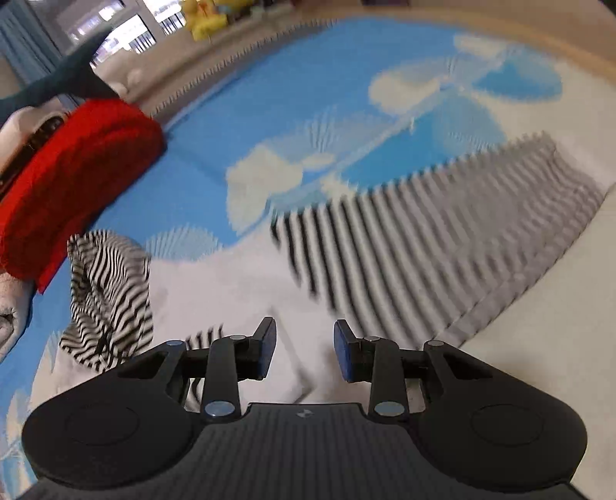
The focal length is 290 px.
Q: the depth at point (397, 161)?
A: 13 in B: 6 in
A: A: 13 in
Q: How far back from the lens is point (427, 24)?
A: 9 in B: 14 in C: 23 in D: 6 in
A: C: 23 in
Q: How far does the camera sit from point (212, 239)?
A: 15 in B: 25 in C: 40 in
A: A: 15 in
Q: Looking at this photo, what's the depth of point (184, 430)?
A: 4 in B: 2 in
A: B: 2 in
